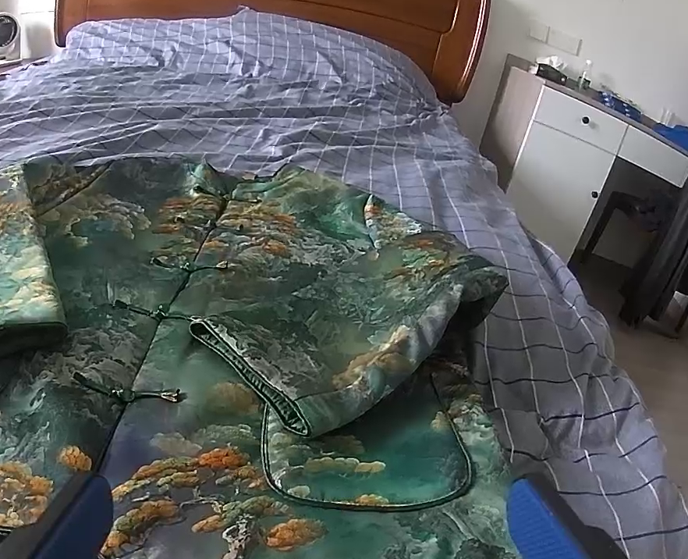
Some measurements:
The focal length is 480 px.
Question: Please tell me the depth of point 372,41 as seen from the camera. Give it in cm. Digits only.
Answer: 173.8

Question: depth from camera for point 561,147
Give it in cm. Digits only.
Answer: 179.1

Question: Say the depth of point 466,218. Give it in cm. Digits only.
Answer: 81.0

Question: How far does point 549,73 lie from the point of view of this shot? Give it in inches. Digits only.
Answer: 78.2

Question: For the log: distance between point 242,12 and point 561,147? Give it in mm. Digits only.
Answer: 1386

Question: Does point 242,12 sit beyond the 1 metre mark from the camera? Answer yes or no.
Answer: Yes.

